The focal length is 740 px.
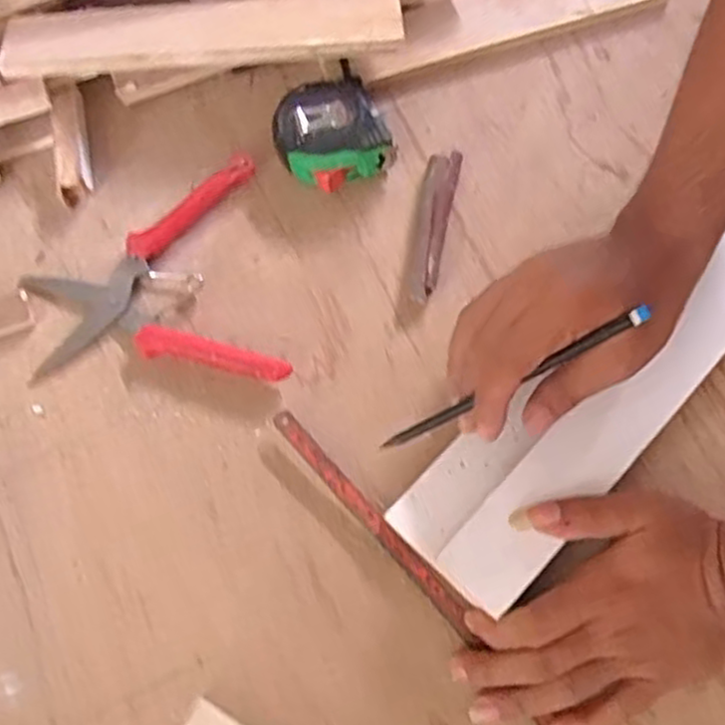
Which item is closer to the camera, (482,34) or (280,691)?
(280,691)

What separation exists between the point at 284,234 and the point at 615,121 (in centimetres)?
24.7

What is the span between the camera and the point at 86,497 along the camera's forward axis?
0.46 m

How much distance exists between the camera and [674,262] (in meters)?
0.38

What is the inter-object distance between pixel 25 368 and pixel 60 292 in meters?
0.05

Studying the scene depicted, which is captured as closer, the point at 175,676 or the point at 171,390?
the point at 175,676

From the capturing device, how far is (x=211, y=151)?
519 mm

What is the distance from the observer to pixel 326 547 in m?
0.44

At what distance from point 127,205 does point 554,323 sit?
30.1cm

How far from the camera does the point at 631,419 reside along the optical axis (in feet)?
1.39

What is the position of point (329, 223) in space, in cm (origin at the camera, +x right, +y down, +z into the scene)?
(-2.2, -9.5, 50.8)

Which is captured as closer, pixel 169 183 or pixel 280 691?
pixel 280 691

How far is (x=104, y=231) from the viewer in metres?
0.50

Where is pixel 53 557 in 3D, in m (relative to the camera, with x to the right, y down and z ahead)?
(-0.183, 0.116, 0.447)

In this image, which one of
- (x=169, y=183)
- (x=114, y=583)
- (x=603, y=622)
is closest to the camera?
(x=603, y=622)

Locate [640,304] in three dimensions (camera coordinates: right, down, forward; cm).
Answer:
(14.2, -3.0, 37.3)

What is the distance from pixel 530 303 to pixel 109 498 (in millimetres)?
276

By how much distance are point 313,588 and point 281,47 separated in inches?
13.52

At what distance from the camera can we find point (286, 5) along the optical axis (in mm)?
503

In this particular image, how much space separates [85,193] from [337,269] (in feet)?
0.58

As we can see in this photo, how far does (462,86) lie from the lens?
53.7cm

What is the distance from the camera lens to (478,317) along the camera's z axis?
415mm

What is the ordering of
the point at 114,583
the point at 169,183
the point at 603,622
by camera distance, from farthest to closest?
the point at 169,183, the point at 114,583, the point at 603,622
